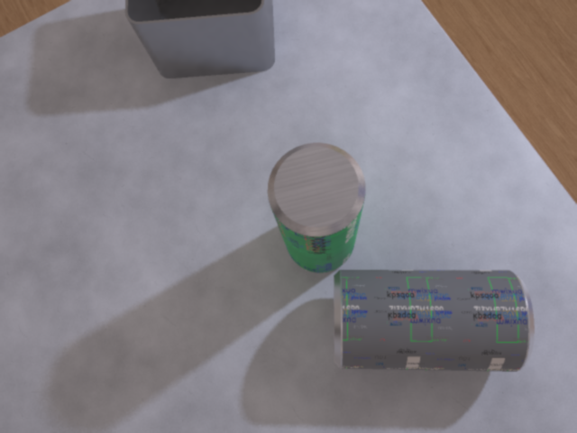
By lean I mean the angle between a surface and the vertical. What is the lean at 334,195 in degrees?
~90 deg
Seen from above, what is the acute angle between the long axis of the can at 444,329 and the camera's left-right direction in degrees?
~1 deg
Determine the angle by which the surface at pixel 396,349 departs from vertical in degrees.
~51 deg
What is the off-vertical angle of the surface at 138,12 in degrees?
~0 deg
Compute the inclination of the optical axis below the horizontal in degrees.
~75 deg
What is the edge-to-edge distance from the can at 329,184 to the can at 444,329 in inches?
~0.2 in
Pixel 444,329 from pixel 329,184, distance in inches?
~4.8 in
